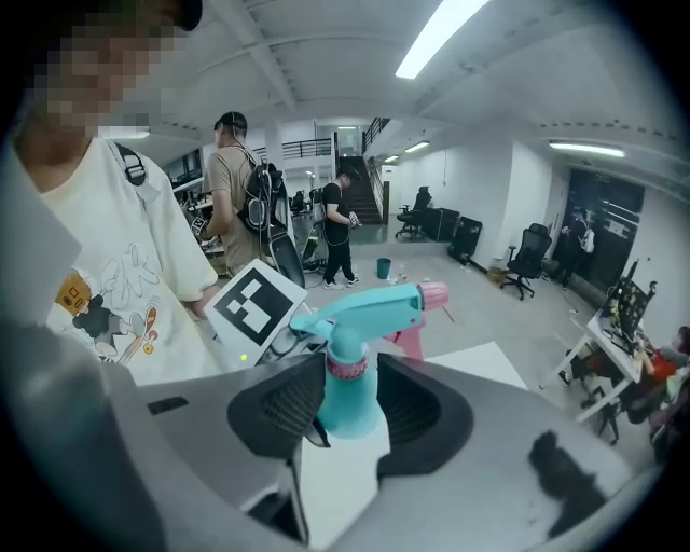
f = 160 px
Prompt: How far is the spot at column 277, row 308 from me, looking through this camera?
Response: about 0.14 metres

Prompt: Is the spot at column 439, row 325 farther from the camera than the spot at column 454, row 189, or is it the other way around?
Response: the spot at column 454, row 189

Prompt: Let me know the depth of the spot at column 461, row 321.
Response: about 1.82 metres

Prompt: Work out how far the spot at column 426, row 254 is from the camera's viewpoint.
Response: about 3.60 metres

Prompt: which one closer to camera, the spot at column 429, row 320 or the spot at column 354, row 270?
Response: the spot at column 429, row 320

